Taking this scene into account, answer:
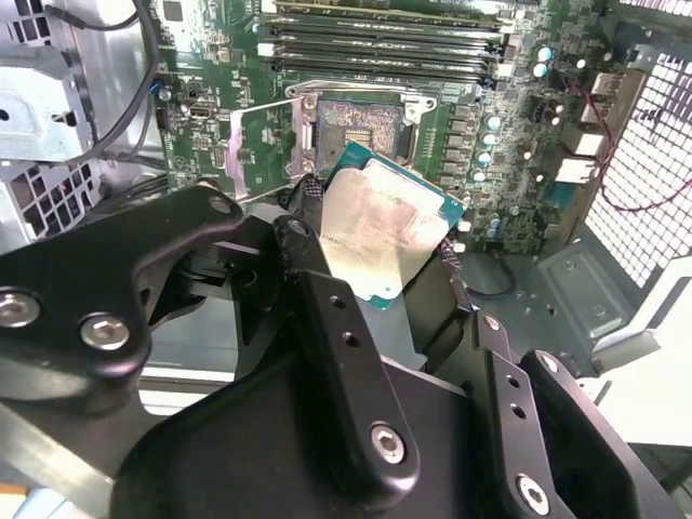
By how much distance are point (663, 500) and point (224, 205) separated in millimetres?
110

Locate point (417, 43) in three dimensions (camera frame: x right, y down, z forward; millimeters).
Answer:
(47, -135, 269)

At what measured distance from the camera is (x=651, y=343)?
22.4 cm

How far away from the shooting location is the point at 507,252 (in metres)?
0.361

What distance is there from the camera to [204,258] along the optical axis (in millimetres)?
101

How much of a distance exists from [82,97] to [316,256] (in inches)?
11.56

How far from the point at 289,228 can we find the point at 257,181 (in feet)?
0.755

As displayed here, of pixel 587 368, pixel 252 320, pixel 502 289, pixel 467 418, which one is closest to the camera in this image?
pixel 467 418

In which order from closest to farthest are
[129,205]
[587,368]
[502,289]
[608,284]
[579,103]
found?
[587,368], [608,284], [579,103], [502,289], [129,205]

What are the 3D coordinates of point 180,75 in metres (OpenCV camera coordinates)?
(-0.110, -0.122, 0.285)

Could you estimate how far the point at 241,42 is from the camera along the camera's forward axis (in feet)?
0.894

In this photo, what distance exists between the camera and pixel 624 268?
257 millimetres

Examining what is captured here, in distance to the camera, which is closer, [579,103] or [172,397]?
[172,397]

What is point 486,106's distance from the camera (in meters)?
0.293

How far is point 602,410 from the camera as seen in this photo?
0.806ft

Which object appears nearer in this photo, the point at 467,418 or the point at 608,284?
the point at 467,418

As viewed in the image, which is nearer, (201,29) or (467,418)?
(467,418)

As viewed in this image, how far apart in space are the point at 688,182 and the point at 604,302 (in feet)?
0.258

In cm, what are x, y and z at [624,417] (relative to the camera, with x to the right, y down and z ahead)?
(16.6, 9.5, 25.1)

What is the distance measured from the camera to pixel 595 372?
0.774 feet

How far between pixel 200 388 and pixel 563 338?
8.70 inches

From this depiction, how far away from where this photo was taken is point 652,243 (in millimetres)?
234

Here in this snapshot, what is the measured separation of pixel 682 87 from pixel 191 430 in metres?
0.278
